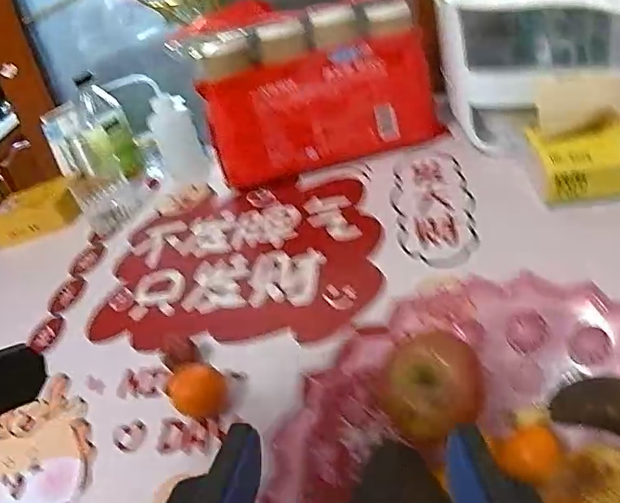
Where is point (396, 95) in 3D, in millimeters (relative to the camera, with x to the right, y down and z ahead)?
(102, -194, 584)

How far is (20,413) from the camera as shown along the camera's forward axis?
42.3 centimetres

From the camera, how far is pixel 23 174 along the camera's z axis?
171.7cm

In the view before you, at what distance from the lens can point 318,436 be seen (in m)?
0.268

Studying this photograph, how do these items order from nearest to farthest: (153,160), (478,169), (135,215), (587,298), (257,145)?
(587,298), (478,169), (257,145), (135,215), (153,160)

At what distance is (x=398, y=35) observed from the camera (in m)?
0.550

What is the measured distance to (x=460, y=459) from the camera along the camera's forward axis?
98 mm

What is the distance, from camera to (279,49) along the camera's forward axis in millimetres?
555

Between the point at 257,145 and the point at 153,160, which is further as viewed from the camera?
the point at 153,160

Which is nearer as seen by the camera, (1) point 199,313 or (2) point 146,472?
(2) point 146,472

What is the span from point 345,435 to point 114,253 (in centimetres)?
44.4

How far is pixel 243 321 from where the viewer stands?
44.7cm

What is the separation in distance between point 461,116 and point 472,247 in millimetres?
203

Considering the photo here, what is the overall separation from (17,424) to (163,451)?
190 millimetres

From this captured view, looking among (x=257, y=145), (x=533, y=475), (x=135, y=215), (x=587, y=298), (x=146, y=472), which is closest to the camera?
(x=533, y=475)

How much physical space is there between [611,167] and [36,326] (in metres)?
0.662

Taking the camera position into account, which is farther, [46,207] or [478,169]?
[46,207]

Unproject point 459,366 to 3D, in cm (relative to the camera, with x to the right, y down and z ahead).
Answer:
(8.1, 6.2, 25.7)

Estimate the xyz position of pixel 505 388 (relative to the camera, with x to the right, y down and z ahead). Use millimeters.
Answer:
(129, 89, 301)

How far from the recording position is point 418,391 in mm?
256

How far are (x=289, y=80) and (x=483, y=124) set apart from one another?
233 mm

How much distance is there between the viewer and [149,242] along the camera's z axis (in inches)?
23.68

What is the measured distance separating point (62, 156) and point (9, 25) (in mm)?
268
